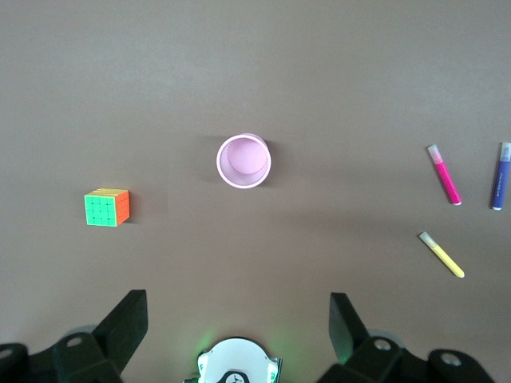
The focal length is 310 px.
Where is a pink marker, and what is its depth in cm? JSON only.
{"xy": [441, 165], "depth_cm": 58.7}
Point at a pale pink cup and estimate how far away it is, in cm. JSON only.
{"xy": [243, 159], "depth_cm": 59.9}
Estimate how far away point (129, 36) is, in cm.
55.9
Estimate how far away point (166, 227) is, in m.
0.648
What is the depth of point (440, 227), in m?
0.623
